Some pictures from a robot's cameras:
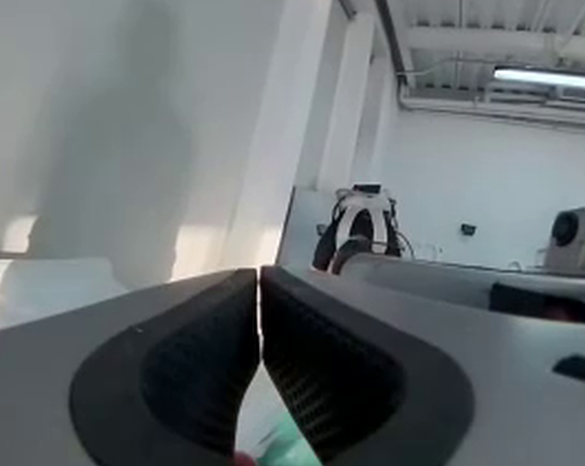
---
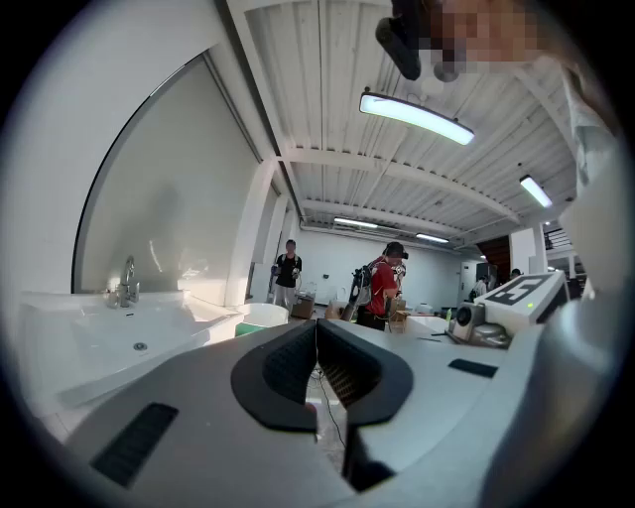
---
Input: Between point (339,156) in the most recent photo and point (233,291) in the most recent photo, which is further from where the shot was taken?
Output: point (339,156) in the most recent photo
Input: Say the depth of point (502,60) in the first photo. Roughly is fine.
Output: roughly 2.81 metres
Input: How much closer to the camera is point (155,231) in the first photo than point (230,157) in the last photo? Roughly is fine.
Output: 0.20 metres
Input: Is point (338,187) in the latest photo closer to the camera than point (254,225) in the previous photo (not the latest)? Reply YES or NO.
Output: NO
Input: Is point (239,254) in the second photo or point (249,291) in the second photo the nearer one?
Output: point (239,254) in the second photo
